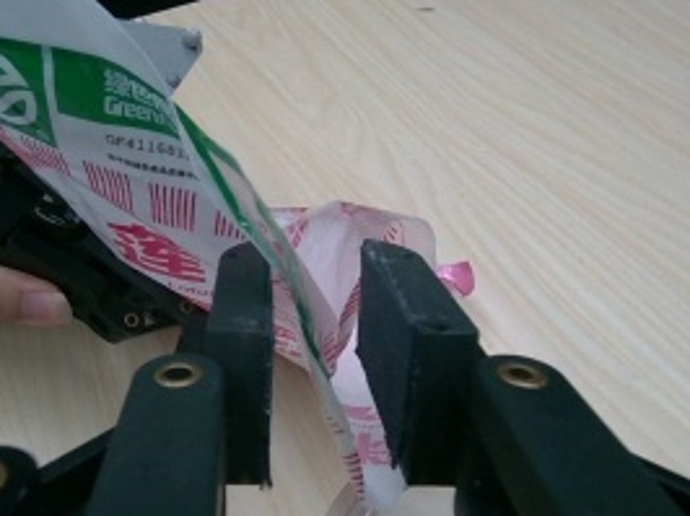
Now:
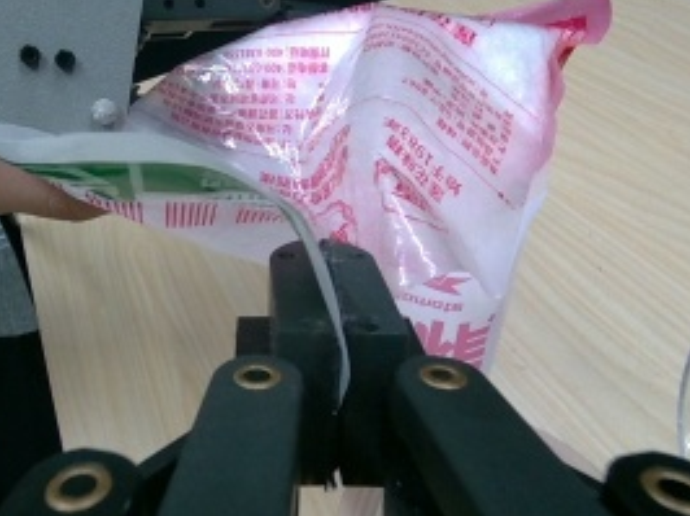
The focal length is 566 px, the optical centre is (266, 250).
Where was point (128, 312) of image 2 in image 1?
hidden
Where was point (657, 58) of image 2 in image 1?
[642, 39]
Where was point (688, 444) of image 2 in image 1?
[663, 451]
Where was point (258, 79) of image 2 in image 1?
moved
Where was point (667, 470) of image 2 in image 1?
on the gripper
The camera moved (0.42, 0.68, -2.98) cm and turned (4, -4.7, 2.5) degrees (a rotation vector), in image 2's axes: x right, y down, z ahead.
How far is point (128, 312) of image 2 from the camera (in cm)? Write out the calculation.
Match in image 1: hidden, so can't triangulate
Estimated depth ≈ 33.1 cm
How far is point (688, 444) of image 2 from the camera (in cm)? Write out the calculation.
Match in image 1: (663, 451)
Lens distortion: small
Corrected for the turn = (663, 451) rotated by (-4, 4.7, -2.5) degrees = (760, 491)
Parallax in x = 760 - 688 = 72 px
Pixels from centre = 760 - 266 = 494 px
Depth = (focal length · move right - pixels from centre · move ahead) / parallax = (566 · 0.42 - 494 · (-2.98)) / 72 = (237.72 - (-1472.12)) / 72 = 1709.84 / 72 = 23.7 cm
